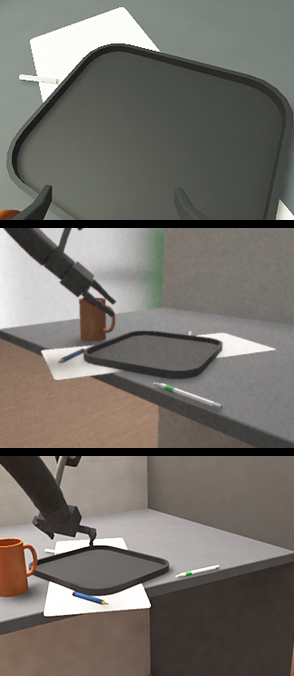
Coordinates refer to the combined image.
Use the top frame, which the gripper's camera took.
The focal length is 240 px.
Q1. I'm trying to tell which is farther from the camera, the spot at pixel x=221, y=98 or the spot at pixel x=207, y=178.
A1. spot at pixel x=221, y=98

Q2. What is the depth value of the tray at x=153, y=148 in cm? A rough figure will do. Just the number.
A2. 31

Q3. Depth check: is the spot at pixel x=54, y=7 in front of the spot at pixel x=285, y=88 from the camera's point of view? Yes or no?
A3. No

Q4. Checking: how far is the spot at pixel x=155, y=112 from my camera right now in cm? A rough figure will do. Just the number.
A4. 34

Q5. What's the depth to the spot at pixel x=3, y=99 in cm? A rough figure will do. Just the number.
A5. 37

